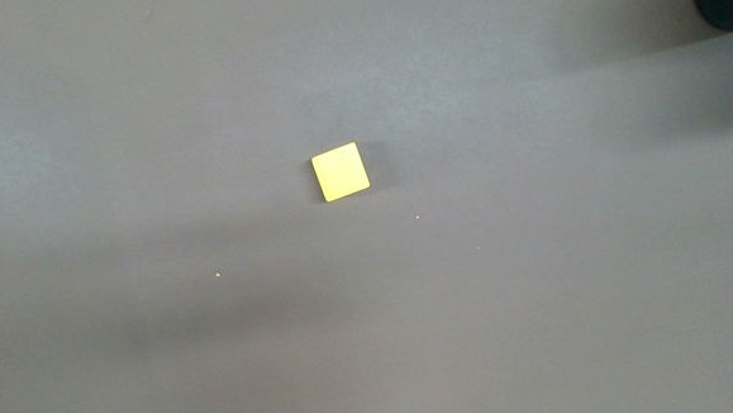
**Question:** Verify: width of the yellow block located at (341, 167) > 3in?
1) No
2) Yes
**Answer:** 1

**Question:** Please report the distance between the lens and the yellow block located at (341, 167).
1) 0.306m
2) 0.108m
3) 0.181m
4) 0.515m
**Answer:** 4

